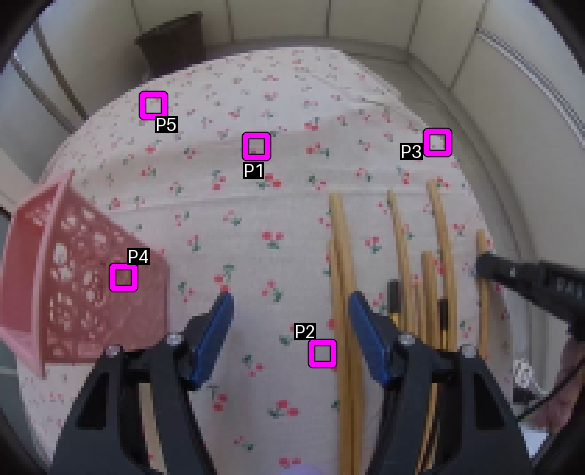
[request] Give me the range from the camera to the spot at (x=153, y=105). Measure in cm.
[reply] 20.9 cm
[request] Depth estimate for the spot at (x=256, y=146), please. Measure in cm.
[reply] 17.2 cm
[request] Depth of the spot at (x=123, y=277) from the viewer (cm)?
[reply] 9.0 cm
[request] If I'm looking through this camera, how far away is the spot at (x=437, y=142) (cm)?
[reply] 19.2 cm
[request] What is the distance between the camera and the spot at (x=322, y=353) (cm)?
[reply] 12.1 cm
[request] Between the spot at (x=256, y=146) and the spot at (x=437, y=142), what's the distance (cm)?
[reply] 19.0 cm
